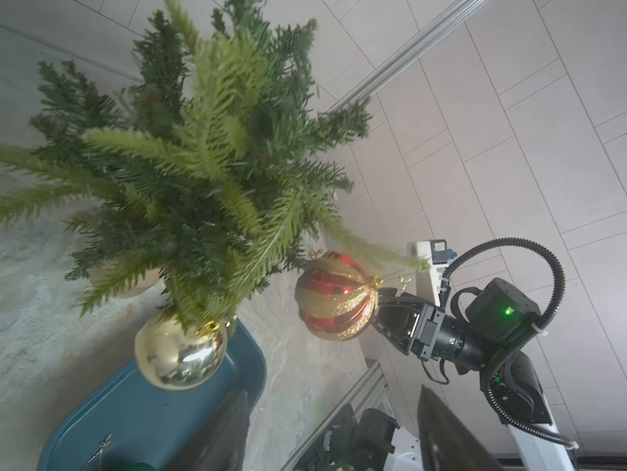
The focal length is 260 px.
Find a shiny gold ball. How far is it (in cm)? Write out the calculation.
Pixel: (179, 357)
Edges: (172, 390), (183, 328)
Apparent size = sqrt((183 - 172)**2 + (390 - 328)**2) = 63 px
Physical size ~ 4.0 cm
Depth = focal length * physical size / apparent size = 260 * 4.0 / 63 = 16.5 cm
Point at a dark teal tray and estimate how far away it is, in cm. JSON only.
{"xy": [150, 419], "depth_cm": 34.0}
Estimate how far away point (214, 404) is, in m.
0.41
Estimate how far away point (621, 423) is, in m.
0.59
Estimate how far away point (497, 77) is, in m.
0.64
